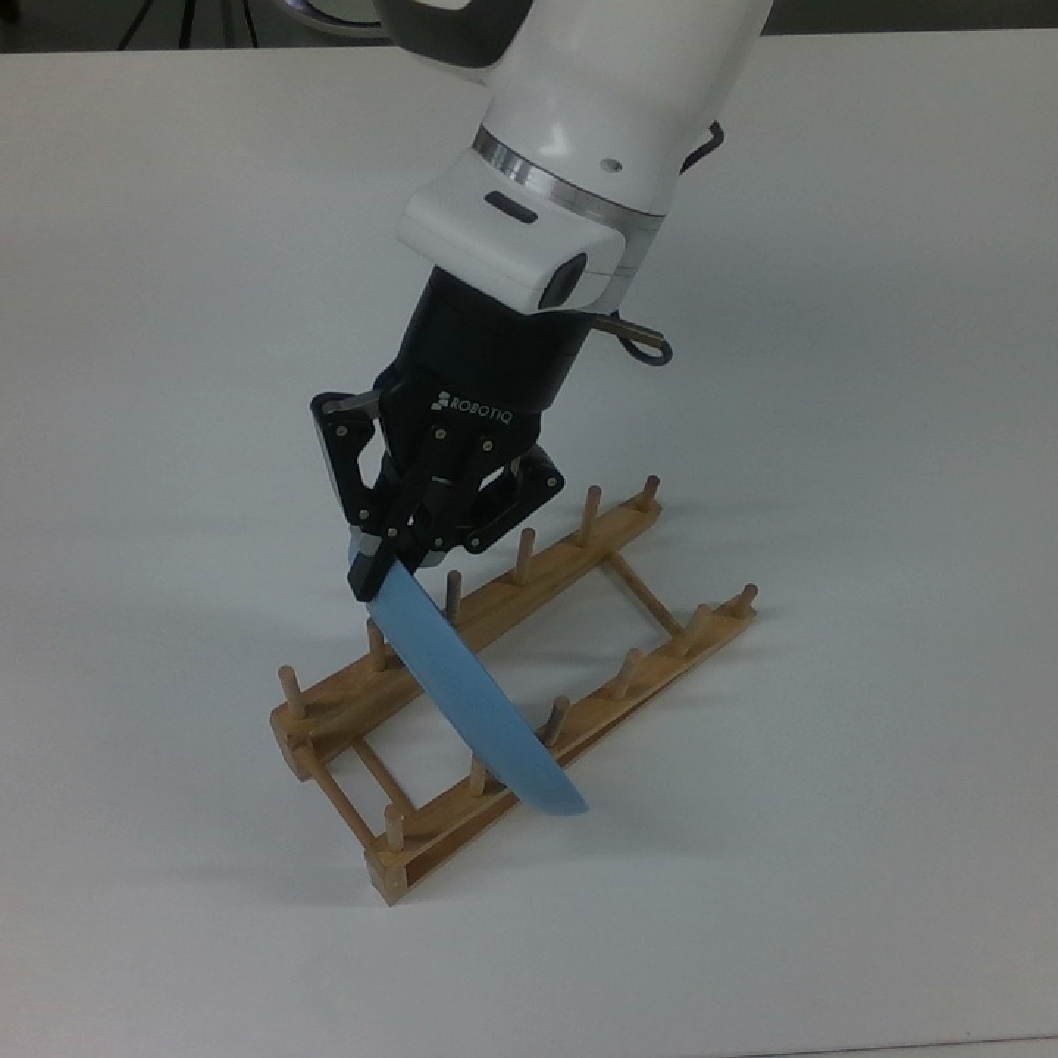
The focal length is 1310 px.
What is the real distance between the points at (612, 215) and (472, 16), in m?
0.097
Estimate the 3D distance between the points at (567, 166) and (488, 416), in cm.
12.4
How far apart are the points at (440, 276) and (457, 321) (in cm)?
2.3
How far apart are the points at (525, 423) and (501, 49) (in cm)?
16.5
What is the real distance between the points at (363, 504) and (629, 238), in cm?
17.0
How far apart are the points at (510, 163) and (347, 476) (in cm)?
15.6
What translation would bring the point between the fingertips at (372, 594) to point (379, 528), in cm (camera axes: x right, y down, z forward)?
0.6, -3.3, -3.4
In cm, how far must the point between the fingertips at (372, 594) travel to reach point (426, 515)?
4.9
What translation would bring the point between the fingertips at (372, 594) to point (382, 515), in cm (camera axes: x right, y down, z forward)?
0.8, -3.9, -3.6
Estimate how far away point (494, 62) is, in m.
0.536
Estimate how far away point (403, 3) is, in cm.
55.0
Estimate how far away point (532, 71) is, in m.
0.519
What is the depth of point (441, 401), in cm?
58.5
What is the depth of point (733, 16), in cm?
49.7
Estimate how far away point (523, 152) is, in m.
0.519
